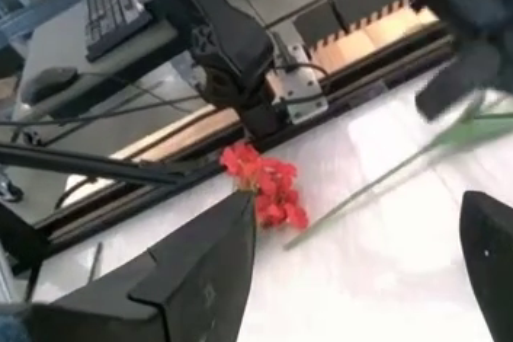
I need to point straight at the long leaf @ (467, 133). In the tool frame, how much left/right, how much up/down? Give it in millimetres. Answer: 146 millimetres right; 117 millimetres down.
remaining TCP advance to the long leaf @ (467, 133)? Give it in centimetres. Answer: 36.3 centimetres.
